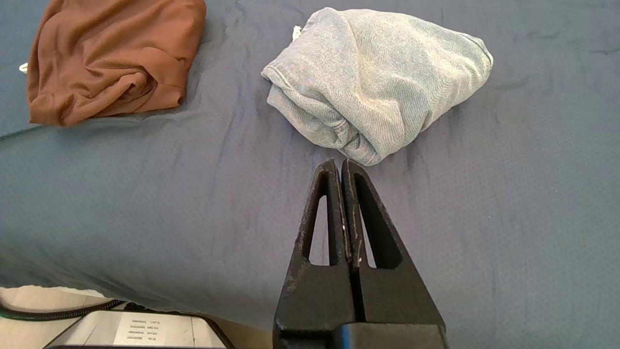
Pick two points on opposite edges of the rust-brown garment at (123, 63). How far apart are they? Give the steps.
Physical size ≈ 21.7 cm
Edges: (28, 63), (192, 63)
Size in pixels = 192 − 28 = 164 px
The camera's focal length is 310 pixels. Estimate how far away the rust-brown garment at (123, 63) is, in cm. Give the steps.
Depth = focal length × physical size / size in pixels = 310 × 21.7 / 164 = 41.0 cm
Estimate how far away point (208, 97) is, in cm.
41.7
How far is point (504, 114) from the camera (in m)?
0.40
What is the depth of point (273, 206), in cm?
35.4
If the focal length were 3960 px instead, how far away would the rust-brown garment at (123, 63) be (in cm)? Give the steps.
Depth = focal length × physical size / size in pixels = 3960 × 21.7 / 164 = 524.0 cm
